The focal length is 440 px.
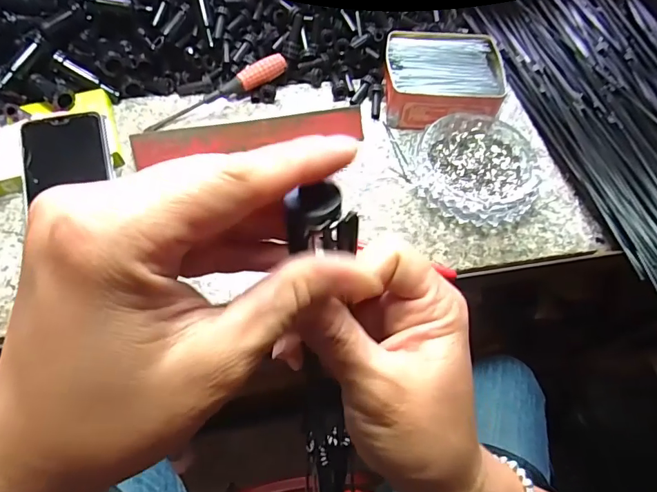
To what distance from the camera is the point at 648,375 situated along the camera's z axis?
107.9 cm

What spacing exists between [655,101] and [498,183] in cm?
23.4

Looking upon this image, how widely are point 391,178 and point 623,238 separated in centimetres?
23.2

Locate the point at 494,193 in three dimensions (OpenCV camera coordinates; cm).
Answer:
(16.1, -5.1, 43.0)

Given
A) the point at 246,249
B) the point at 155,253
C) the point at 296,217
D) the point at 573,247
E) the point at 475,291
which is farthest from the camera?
the point at 475,291

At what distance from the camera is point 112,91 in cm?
47.8

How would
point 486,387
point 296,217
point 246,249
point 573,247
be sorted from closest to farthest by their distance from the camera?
point 296,217 → point 246,249 → point 573,247 → point 486,387

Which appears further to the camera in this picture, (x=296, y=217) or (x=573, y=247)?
(x=573, y=247)

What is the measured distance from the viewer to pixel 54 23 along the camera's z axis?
0.456m

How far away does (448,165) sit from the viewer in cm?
44.4

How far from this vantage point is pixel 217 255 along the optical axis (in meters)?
0.161

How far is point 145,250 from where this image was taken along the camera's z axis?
105 millimetres

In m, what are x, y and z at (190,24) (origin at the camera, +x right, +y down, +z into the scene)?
(-0.156, -0.251, 0.499)

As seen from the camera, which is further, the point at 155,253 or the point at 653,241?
the point at 653,241

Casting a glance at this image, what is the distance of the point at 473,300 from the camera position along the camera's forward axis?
115.9 centimetres

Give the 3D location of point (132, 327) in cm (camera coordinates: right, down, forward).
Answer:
(-4.8, 2.0, 10.7)

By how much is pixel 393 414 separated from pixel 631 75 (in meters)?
0.552

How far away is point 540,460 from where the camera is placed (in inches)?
18.38

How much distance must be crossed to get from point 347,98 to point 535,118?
0.221m

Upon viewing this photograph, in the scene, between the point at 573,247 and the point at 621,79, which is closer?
the point at 573,247

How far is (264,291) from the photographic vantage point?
13.0 centimetres

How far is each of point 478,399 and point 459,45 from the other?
0.394 m

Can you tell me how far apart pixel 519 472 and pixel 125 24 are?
0.563m
